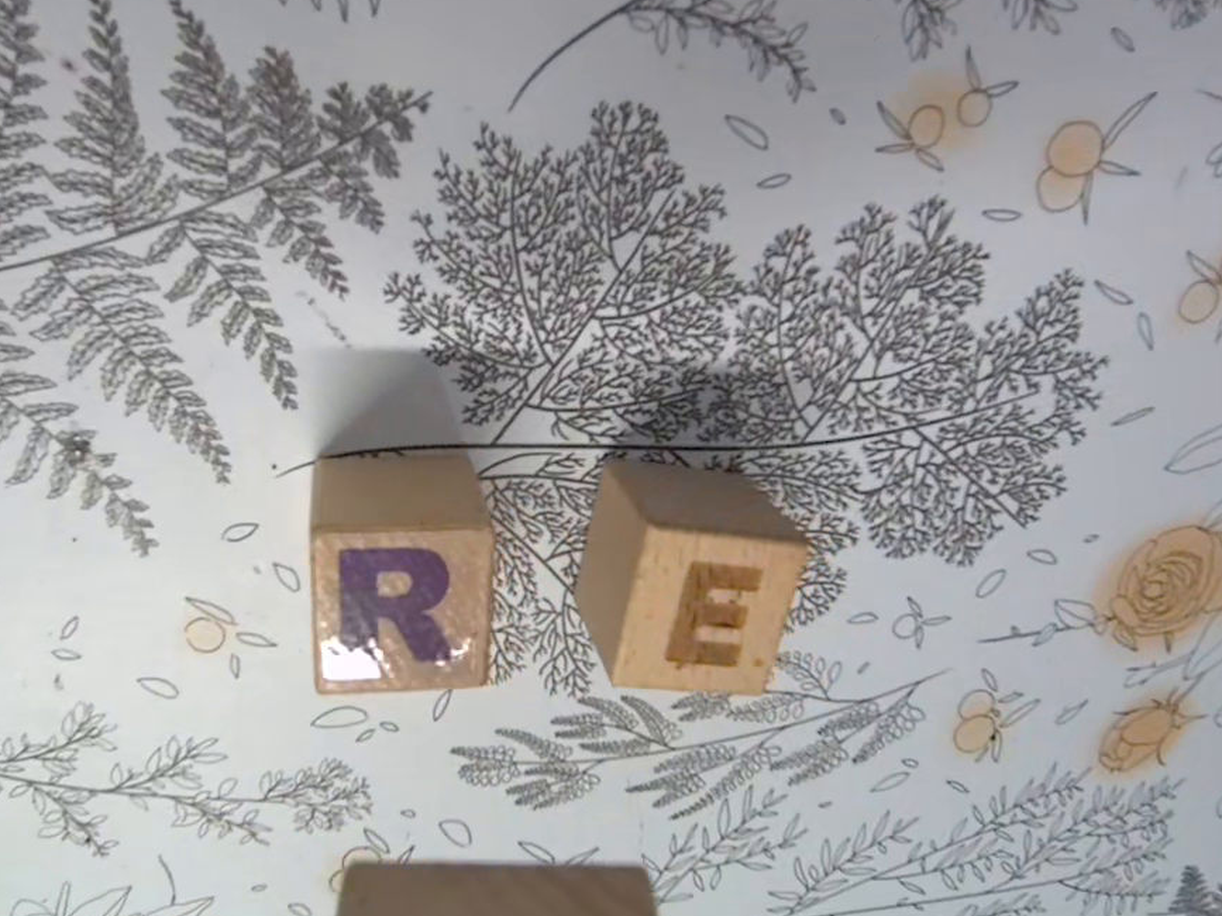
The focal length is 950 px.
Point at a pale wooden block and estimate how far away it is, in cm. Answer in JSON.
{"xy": [398, 512], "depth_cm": 15.2}
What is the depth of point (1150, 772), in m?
0.232
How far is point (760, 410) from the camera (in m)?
0.182
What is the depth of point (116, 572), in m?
0.174
